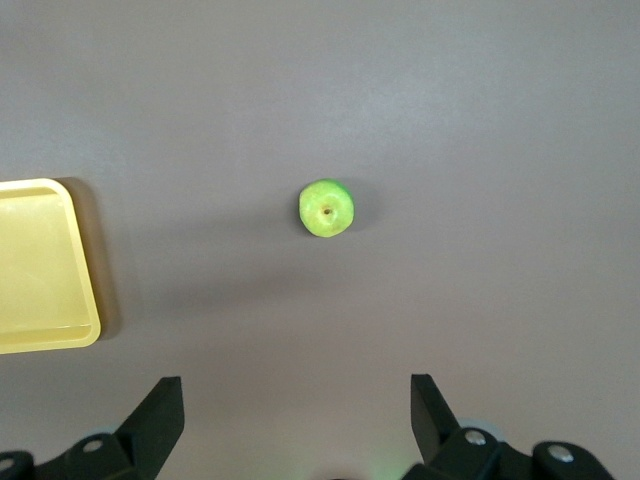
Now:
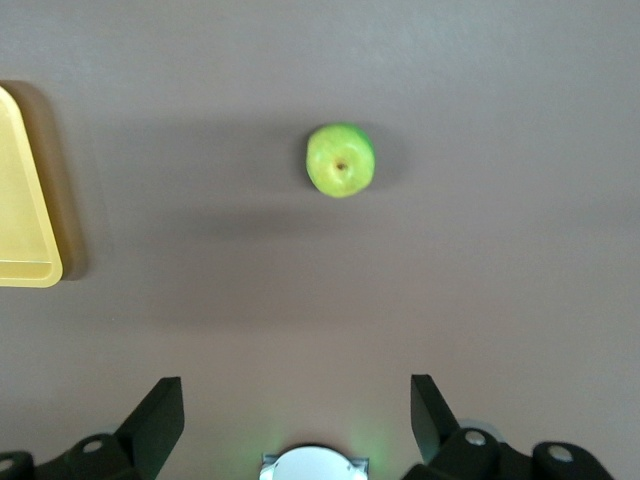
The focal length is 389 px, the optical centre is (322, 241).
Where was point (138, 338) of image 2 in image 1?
hidden
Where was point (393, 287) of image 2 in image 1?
[386, 312]
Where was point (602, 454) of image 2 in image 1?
[611, 456]
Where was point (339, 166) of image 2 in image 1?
[325, 211]
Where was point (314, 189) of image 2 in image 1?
[307, 233]
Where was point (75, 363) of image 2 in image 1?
[109, 421]
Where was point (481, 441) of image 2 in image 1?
on the gripper
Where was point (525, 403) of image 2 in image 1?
[526, 411]
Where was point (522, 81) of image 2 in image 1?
[459, 132]
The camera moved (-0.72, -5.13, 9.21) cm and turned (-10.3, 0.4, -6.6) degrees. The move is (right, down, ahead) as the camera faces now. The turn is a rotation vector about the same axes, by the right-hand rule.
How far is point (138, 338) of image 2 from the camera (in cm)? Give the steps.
Match in image 1: hidden, so can't triangulate
Depth by eye: about 58.8 cm
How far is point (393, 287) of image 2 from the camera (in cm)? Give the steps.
Match in image 1: (386, 312)
Lens distortion: small
Corrected for the turn = (386, 312) rotated by (10.3, -0.4, 6.6) degrees = (378, 248)
Shift in y = 248 - 287 = -39 px
Pixels from centre = 248 - 241 = 7 px
Depth = (focal length * move down - pixels from centre * move ahead) / shift = (389 * (-5.13) - 7 * 9.21) / (-39) = (-1995.57 - 64.47) / (-39) = -2060.04 / (-39) = 52.8 cm
